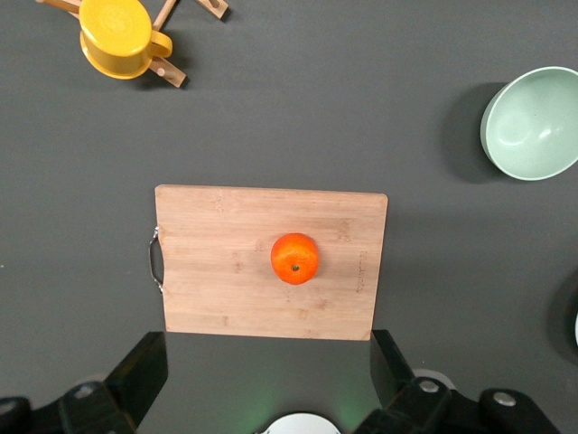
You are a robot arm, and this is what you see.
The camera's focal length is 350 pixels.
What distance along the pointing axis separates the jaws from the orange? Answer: About 29.8 centimetres
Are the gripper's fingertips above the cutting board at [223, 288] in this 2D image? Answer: No
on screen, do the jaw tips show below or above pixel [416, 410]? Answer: Above
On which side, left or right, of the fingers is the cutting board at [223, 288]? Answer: Left
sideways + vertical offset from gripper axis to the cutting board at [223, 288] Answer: 9.6 centimetres to the left and 7.6 centimetres down
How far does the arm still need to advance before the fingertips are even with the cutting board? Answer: About 37.1 centimetres
